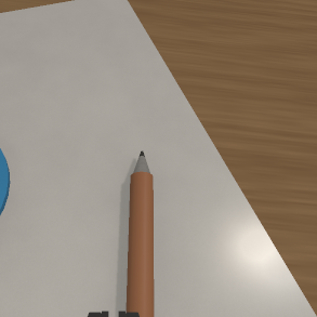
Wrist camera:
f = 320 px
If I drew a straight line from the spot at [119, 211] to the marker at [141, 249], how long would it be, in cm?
About 2.8 centimeters apart.

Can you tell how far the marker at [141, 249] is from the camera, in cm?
I'd estimate 14.6 centimeters.

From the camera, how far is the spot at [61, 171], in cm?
The depth is 17.2 centimeters.

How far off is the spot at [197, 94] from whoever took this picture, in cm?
21.7 centimeters.

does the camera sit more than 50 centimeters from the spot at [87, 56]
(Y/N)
N

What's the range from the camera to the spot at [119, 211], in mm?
Depth: 167 millimeters.

